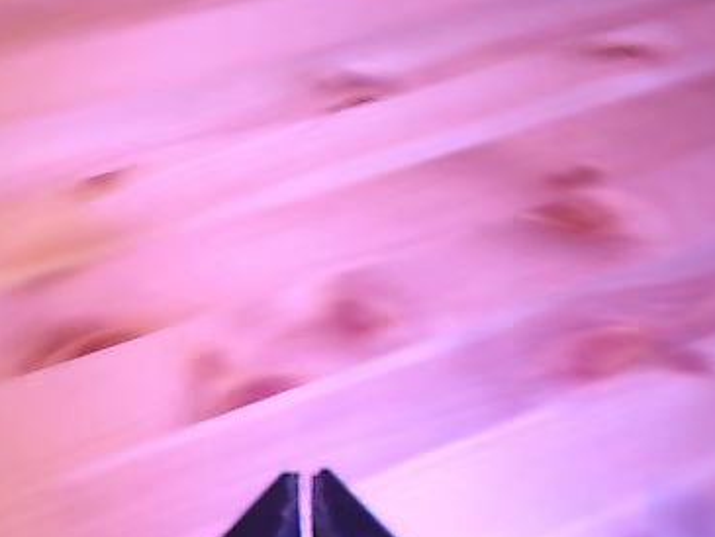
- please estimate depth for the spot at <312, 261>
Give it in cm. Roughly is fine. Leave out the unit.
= 41
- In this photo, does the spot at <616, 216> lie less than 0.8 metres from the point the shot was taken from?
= yes
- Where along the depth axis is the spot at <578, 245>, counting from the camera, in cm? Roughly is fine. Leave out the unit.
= 44
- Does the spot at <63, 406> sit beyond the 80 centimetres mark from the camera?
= no
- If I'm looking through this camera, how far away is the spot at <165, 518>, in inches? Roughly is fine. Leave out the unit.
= 13
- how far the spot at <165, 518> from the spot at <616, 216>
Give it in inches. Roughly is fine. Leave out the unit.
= 10
